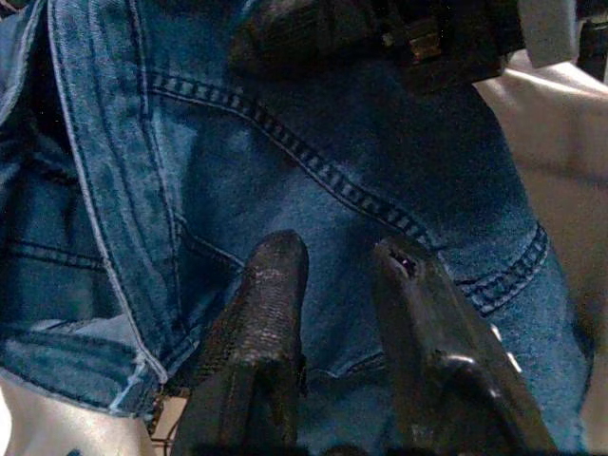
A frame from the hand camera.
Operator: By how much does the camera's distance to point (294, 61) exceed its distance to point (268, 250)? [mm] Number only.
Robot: 49
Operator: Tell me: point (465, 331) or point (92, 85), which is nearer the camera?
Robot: point (465, 331)
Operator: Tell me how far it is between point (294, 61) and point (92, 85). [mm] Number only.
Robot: 74
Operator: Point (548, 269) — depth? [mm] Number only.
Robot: 146
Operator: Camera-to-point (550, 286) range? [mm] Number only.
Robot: 147
